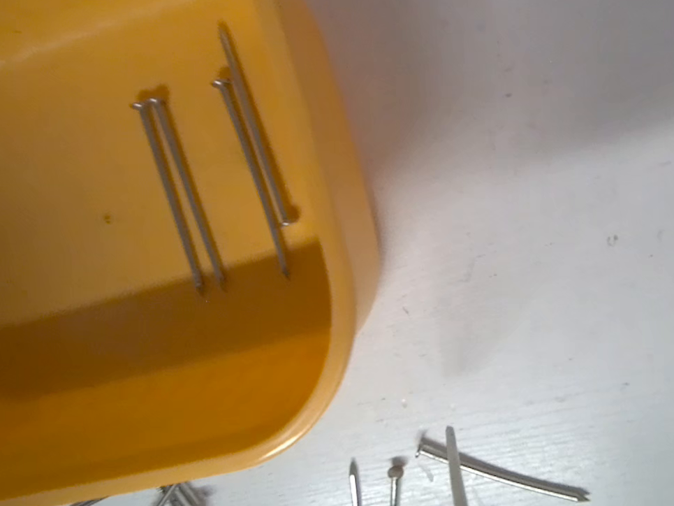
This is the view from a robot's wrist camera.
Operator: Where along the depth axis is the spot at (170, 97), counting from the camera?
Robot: 21.0 cm
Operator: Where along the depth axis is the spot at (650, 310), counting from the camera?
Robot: 15.4 cm
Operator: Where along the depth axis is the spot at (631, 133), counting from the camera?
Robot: 14.9 cm
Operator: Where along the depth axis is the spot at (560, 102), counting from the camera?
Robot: 15.7 cm
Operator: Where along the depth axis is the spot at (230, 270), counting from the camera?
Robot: 21.3 cm
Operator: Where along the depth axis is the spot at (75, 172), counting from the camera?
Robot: 23.2 cm
